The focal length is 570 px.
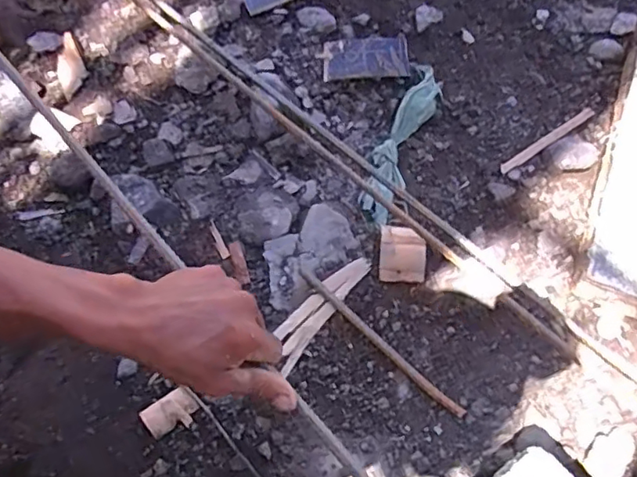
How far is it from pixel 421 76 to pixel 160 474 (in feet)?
2.004

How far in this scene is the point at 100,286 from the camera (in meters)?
0.419

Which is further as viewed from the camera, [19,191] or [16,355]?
[19,191]

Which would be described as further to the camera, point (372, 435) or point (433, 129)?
point (433, 129)

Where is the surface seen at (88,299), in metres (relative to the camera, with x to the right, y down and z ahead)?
(-0.165, 0.044, 0.408)

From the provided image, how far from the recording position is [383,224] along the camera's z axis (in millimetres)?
723

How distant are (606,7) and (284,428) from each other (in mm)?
786

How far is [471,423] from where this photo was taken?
0.612 metres

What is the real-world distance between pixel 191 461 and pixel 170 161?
37.6 cm

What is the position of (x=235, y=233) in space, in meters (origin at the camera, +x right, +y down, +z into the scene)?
(-0.105, -0.006, 0.715)

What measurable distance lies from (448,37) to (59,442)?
29.19 inches

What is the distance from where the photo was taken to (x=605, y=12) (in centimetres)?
87.4

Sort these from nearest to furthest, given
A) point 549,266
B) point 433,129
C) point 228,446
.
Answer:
point 228,446
point 549,266
point 433,129

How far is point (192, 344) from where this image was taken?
1.376ft

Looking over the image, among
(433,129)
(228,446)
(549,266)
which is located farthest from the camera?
(433,129)

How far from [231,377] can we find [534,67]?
66.8cm

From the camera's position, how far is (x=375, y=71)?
807 millimetres

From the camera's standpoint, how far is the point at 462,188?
0.752m

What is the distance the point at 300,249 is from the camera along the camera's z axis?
2.321 feet

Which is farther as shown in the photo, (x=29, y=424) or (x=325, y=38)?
(x=325, y=38)

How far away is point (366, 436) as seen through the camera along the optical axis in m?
0.606

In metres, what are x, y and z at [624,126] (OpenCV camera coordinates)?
(0.381, -0.140, 0.708)

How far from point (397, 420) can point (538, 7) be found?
2.180 feet
